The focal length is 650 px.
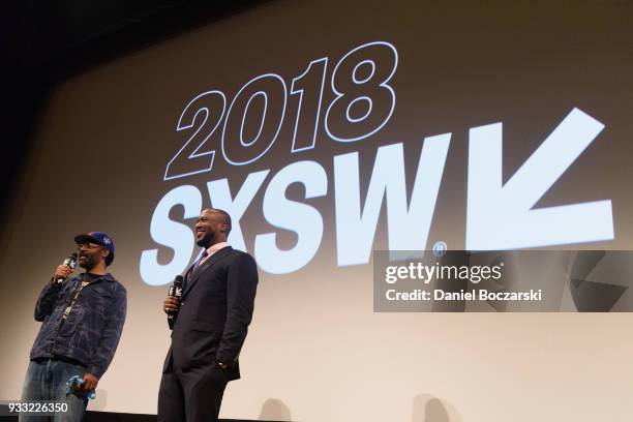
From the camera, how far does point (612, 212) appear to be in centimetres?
288

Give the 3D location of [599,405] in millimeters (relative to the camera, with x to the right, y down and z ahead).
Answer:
(1182, 815, 2699)

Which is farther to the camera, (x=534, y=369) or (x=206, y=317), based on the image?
(x=534, y=369)

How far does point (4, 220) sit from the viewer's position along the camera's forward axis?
5605mm

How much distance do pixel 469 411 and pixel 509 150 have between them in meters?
1.27

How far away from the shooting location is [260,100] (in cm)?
427

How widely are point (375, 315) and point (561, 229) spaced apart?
40.2 inches

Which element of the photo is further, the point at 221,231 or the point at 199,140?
the point at 199,140

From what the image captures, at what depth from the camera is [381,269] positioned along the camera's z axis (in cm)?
339

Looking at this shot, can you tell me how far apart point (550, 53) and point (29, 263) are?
13.7ft

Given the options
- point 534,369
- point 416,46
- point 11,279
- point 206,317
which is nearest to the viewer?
point 206,317

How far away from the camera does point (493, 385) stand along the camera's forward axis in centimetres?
296

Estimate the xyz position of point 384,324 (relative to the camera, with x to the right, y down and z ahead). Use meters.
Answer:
(0.35, 0.58, 3.33)

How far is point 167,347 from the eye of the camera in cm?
408

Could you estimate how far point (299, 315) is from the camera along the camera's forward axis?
365cm

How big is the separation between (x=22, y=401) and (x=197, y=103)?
2.53 meters

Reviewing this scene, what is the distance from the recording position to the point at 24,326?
495 centimetres

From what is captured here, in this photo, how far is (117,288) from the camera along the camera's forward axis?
297cm

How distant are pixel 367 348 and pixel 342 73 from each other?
1652 mm

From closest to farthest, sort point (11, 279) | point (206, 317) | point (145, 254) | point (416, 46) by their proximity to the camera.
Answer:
point (206, 317), point (416, 46), point (145, 254), point (11, 279)

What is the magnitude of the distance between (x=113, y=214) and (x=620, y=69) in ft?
11.3

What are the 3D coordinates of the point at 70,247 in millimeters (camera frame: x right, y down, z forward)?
(-1887, 282, 4961)

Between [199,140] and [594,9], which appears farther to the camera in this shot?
[199,140]
